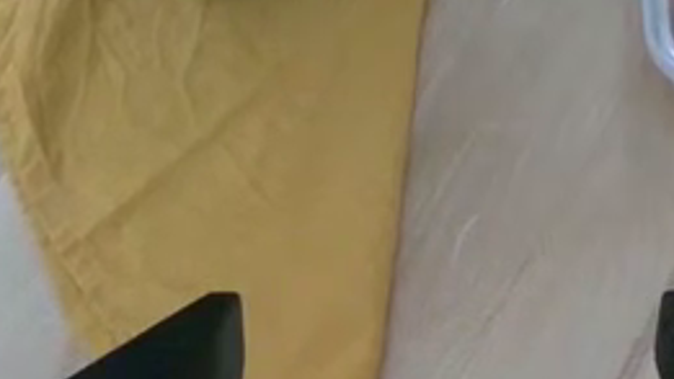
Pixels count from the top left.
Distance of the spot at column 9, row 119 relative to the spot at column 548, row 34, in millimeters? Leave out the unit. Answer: 249
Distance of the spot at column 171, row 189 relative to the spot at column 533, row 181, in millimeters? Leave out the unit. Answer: 150
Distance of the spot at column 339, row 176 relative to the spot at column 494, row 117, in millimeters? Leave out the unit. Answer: 66
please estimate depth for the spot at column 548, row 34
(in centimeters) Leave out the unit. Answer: 34.1
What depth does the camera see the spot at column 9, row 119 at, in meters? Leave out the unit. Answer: 0.399
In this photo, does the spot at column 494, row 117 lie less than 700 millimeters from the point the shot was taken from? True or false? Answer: True
